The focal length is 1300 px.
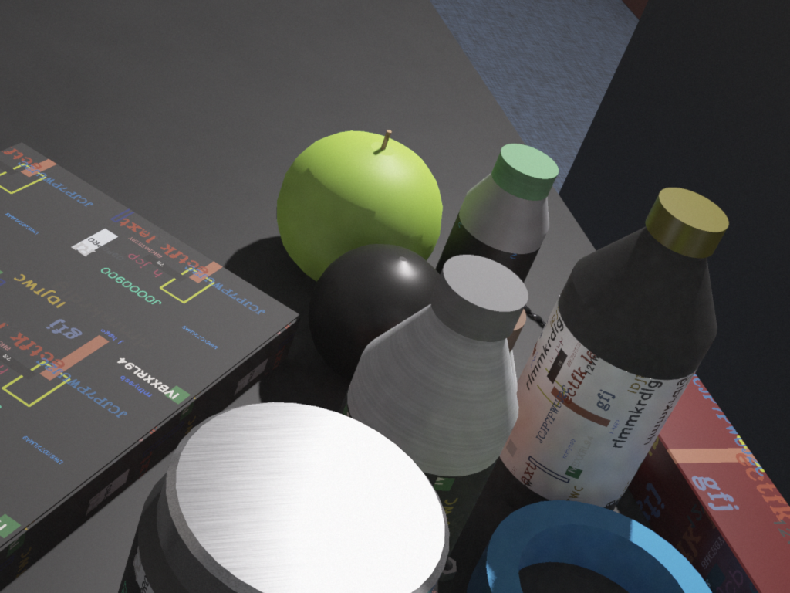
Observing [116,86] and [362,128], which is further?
[362,128]

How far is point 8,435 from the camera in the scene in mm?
481

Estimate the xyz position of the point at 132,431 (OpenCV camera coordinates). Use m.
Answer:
(-0.102, 0.052, 0.504)

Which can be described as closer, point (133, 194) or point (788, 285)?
point (133, 194)

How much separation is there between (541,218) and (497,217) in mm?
23

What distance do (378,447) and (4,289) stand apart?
258 millimetres

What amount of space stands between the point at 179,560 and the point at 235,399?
27.2cm

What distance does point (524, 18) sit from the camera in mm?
3156

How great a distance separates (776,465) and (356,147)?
0.634m

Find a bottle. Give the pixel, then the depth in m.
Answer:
(614, 359), 0.524 m

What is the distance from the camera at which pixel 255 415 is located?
0.342m

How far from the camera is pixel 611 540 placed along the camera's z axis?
55.2cm

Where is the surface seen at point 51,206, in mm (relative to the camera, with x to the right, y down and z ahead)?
(-159, -42, 602)

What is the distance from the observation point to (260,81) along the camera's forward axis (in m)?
0.822

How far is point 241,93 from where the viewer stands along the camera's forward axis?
80.2 cm

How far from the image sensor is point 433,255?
724 mm

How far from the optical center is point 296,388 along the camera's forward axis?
59.7 cm

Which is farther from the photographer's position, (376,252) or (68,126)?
(68,126)
